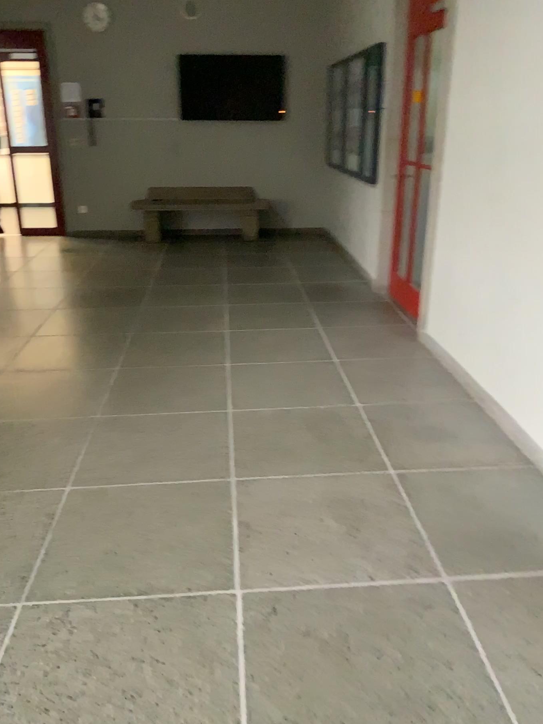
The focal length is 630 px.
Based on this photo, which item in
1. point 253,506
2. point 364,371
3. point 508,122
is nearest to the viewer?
point 253,506

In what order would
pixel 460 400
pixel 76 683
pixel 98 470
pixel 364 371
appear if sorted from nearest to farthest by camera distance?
pixel 76 683
pixel 98 470
pixel 460 400
pixel 364 371

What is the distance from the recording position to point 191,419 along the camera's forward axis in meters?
3.23

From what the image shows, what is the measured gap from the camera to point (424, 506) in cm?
251

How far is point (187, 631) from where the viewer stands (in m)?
1.91

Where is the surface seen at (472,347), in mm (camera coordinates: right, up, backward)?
(1122, 83, -3540)

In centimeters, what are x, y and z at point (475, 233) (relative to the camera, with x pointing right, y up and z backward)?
(111, 70, -343)

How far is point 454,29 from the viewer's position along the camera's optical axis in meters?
3.48

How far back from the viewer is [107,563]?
86.3 inches

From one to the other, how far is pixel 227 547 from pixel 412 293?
2.74m

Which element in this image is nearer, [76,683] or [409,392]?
[76,683]

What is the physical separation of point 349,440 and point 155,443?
0.92m

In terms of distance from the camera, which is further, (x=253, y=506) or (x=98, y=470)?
(x=98, y=470)

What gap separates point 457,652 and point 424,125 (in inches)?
130

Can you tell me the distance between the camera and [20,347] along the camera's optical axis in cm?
423

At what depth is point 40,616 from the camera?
196 centimetres

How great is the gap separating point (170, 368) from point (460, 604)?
7.64 ft

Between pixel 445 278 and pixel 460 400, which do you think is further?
pixel 445 278

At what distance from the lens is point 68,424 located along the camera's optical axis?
10.4ft

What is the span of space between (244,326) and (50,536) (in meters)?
2.55

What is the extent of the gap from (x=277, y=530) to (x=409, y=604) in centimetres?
56

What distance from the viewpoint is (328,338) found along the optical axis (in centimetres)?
438

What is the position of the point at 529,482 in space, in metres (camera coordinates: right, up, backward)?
(1.09, -0.50, -2.68)
